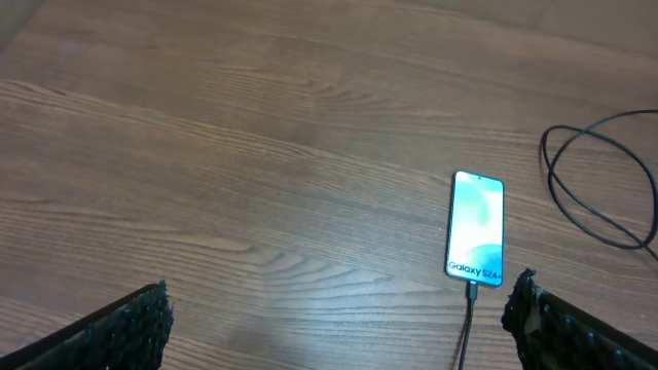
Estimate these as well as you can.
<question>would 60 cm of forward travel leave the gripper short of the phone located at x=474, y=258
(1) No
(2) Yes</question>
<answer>1</answer>
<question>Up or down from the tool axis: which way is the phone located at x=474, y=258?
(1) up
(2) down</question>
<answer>2</answer>
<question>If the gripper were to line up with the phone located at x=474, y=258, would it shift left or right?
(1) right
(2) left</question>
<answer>1</answer>
